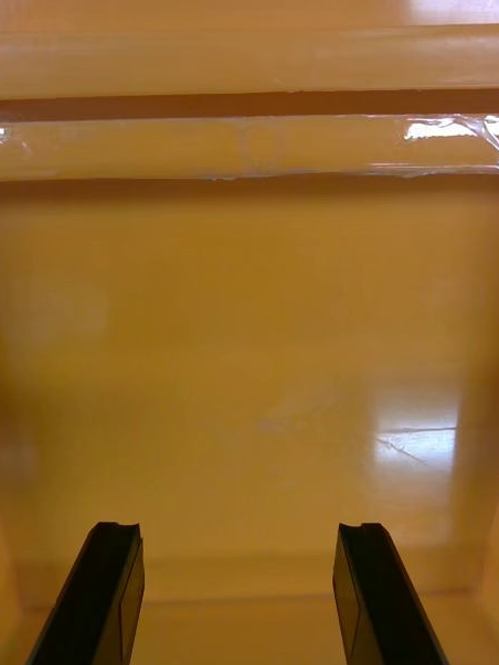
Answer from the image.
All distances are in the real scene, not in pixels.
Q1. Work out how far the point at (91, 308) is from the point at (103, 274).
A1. 1.8 cm

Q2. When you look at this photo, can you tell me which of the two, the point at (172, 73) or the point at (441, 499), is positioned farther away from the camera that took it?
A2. the point at (441, 499)

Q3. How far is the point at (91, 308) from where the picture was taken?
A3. 20.4 cm

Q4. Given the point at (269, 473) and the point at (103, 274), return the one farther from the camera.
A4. the point at (269, 473)

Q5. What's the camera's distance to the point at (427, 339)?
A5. 21.9 cm

